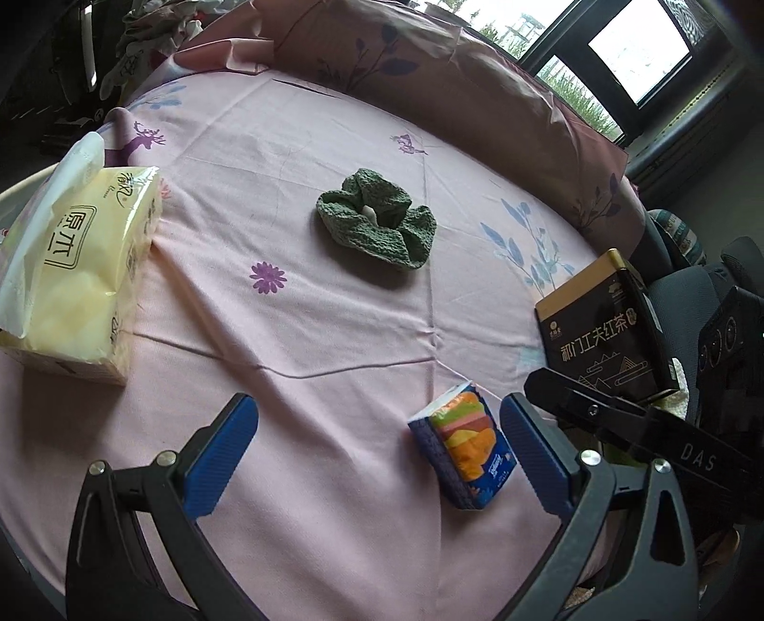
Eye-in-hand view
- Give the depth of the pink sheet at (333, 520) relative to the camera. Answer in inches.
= 4.9
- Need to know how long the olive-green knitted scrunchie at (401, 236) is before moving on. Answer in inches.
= 3.9
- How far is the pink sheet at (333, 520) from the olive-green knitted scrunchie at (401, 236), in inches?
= 7.9
